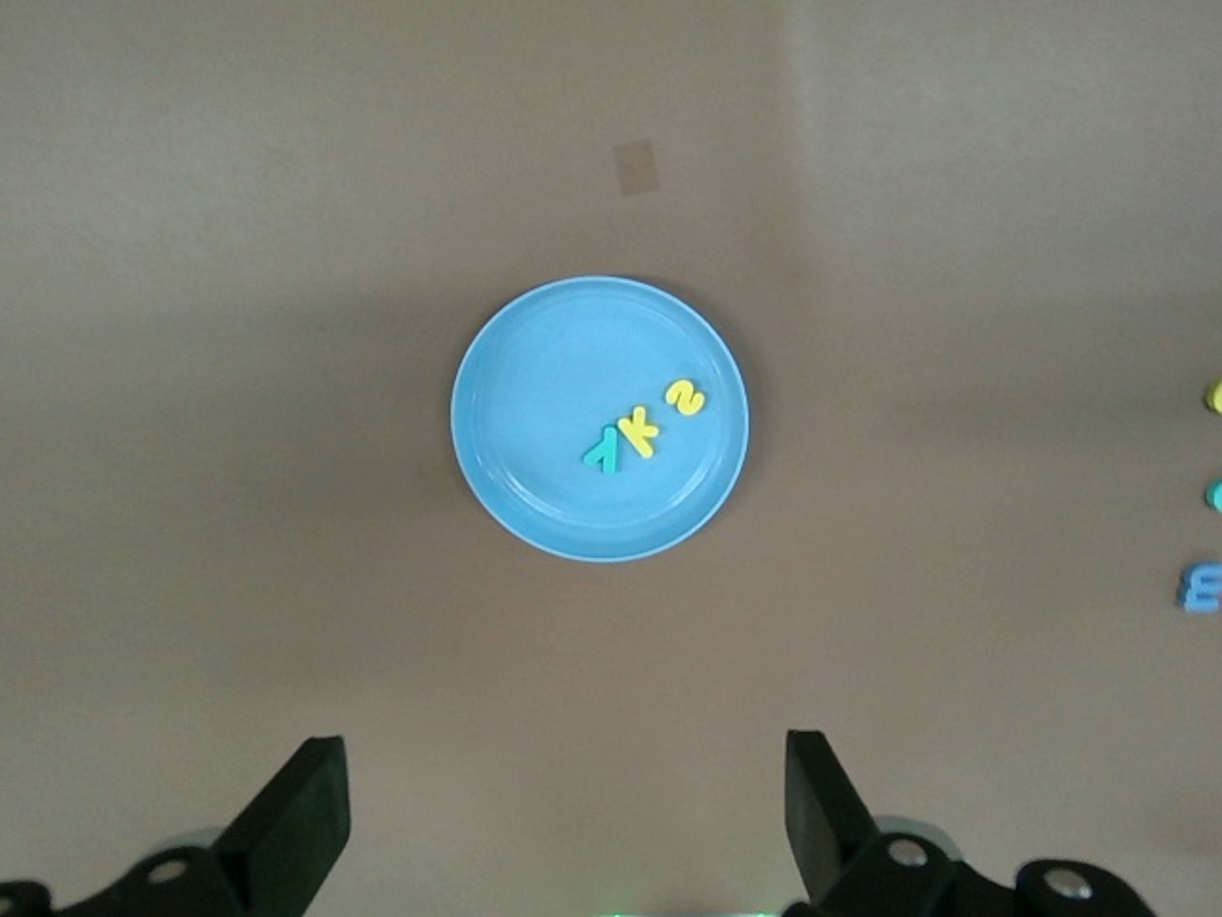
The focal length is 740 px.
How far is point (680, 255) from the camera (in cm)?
47.2
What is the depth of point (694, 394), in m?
0.495
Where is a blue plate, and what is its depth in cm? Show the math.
Location: (562, 409)
Edges: (451, 419), (747, 419)
Span in the image = 747 - 451 = 296 px
Actual span ≈ 19.5 cm
Distance = focal length * actual span / span in the image = 740 * 19.5 / 296 = 48.8 cm
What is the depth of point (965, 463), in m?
0.511
